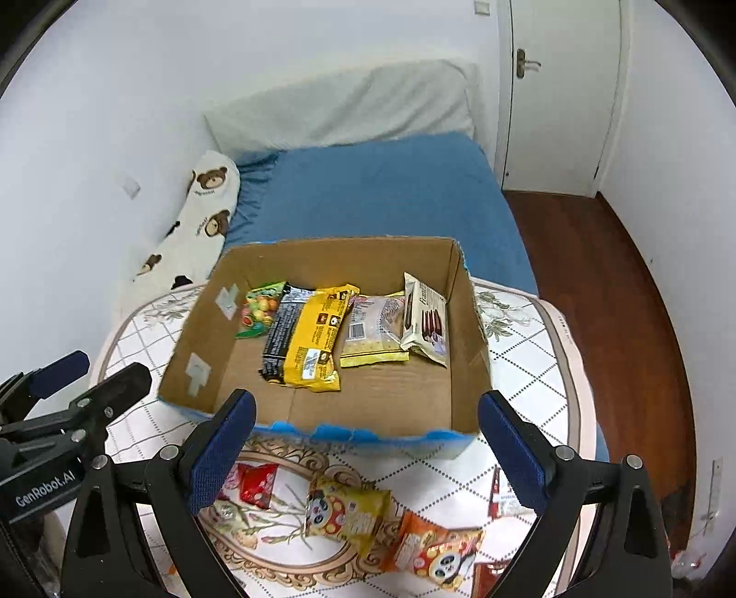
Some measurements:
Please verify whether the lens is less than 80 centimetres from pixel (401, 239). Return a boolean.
true

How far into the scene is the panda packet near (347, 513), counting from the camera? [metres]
about 0.239 metres

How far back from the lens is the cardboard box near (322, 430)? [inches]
about 8.2 inches

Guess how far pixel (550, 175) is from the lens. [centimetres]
about 146.8 centimetres

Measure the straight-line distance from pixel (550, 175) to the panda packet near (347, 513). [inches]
about 82.3 inches

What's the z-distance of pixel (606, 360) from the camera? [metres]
about 0.964 metres

